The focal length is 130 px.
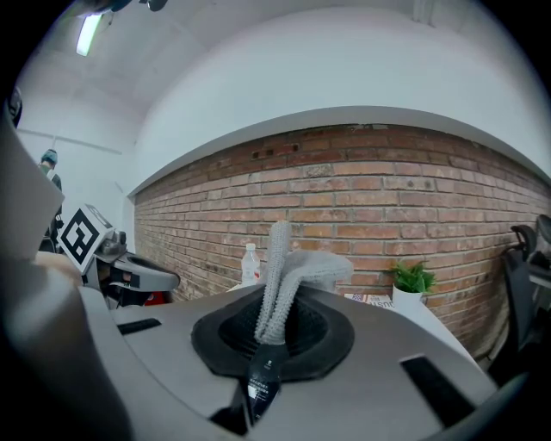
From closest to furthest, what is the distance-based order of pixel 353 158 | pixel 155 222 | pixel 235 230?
1. pixel 353 158
2. pixel 235 230
3. pixel 155 222

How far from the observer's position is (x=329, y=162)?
1.516 feet

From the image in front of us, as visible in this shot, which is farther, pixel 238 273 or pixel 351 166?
pixel 238 273

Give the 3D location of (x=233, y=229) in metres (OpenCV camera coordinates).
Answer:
(-0.212, 0.047, 0.619)

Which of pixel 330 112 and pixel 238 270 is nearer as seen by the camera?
pixel 330 112

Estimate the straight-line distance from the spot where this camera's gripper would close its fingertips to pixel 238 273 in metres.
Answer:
0.574

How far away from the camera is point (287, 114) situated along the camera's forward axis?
37.9 centimetres

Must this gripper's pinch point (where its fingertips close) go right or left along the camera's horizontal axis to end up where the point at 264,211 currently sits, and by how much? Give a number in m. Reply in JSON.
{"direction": "left", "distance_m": 0.046}

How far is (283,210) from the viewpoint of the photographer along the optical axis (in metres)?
0.527

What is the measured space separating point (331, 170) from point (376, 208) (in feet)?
0.717

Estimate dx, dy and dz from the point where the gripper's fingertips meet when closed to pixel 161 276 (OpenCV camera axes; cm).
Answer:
(-15.7, 2.7, 3.4)

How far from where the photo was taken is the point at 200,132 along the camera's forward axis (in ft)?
1.814

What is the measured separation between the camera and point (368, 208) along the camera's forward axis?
1.342 ft

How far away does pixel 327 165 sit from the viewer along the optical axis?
0.465 meters

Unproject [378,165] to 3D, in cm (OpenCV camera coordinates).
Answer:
(37.8, -20.2, 39.3)

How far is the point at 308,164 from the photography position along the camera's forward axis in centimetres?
49.3

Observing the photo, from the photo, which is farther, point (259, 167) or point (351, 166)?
point (259, 167)

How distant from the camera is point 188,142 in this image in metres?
0.589

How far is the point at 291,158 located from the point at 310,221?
10.87 inches

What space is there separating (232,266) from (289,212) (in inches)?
15.74

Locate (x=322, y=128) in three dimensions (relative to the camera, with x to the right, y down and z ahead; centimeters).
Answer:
(19.2, -38.6, 46.8)

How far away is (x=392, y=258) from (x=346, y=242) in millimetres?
186

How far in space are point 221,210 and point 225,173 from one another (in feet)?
0.660

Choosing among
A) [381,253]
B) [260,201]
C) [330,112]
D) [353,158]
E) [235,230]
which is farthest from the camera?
[235,230]

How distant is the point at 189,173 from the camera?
0.788 m

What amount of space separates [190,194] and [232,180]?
38.1 centimetres

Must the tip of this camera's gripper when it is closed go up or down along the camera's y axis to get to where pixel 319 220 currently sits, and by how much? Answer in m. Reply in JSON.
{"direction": "up", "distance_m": 0.050}
